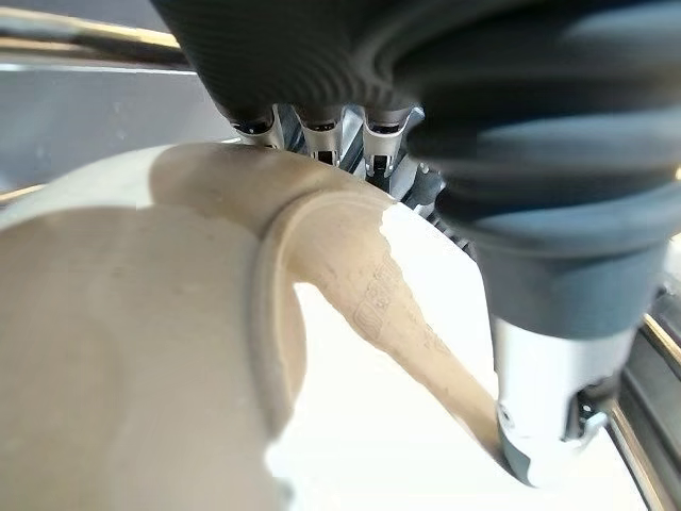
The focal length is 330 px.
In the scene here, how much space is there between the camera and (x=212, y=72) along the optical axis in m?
0.079

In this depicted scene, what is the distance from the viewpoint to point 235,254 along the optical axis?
0.081 m

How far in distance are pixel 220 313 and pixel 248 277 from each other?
0.42 inches

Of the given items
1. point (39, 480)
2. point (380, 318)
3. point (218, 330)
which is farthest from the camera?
point (380, 318)

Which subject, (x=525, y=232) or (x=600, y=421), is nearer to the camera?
(x=525, y=232)

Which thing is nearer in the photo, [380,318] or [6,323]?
[6,323]

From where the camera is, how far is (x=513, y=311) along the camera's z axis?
0.219 feet

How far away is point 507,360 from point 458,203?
0.123 ft

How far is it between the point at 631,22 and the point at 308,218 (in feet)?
0.245

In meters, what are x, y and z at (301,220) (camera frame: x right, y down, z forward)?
(-0.013, -0.016, 0.094)

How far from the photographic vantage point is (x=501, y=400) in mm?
85

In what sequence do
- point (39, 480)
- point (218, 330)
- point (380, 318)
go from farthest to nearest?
point (380, 318)
point (218, 330)
point (39, 480)

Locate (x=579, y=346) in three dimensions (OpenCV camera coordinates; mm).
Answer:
(44, 14, 64)

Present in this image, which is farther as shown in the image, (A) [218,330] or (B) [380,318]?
(B) [380,318]

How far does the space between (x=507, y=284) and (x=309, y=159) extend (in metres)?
0.079

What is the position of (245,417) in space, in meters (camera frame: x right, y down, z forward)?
(-0.019, 0.027, 0.063)

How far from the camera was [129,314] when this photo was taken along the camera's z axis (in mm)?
66

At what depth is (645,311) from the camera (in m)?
0.061

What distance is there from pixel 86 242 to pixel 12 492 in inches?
1.86

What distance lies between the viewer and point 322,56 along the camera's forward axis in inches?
2.54

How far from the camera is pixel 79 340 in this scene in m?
0.061

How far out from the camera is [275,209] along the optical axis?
9.3cm
